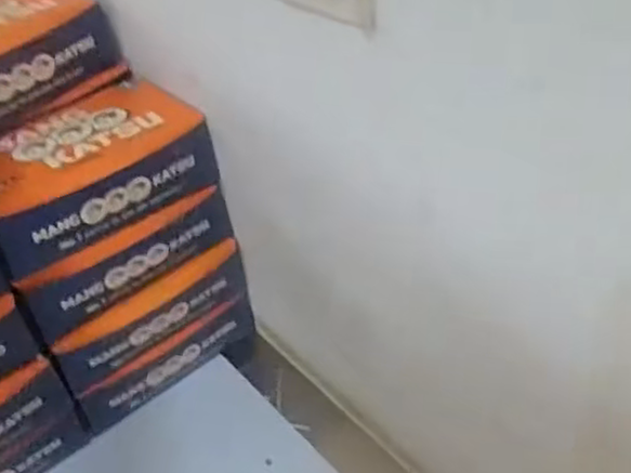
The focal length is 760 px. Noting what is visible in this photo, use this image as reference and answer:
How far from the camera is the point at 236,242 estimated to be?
67.1 centimetres

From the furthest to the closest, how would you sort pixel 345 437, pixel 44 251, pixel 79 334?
pixel 345 437 → pixel 79 334 → pixel 44 251

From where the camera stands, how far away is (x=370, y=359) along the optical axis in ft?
1.84

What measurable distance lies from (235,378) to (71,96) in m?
0.29

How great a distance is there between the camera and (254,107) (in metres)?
0.58

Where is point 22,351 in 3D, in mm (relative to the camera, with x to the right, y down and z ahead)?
(-220, 86, 579)

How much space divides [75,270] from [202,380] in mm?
183

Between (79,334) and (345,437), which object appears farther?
(345,437)

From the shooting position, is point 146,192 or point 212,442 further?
point 212,442

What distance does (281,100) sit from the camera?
55.7 centimetres

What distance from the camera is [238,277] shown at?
69.3cm

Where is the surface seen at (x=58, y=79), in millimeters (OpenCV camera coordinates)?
(-209, -128, 620)

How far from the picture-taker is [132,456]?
66.4cm

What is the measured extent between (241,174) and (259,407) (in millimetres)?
212

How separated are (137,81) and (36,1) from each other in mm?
101

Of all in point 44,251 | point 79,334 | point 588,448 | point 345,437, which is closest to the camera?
point 588,448

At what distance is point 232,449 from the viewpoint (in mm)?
659

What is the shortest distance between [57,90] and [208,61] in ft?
0.44

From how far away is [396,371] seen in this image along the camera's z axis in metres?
0.54

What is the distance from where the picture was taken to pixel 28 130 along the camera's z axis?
0.60 meters

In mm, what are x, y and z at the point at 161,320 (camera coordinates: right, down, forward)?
(-132, 72, 657)

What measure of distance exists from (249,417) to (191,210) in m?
0.19

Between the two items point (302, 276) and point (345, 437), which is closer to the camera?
point (302, 276)
